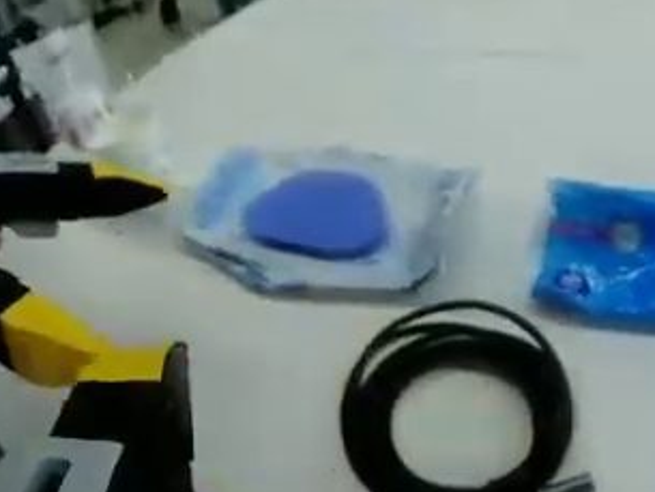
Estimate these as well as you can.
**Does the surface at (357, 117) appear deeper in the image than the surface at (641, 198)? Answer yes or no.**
yes

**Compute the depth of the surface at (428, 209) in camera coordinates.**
29.1 cm

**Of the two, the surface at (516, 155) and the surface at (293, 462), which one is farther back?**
the surface at (516, 155)

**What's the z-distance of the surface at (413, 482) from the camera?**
18.5 cm

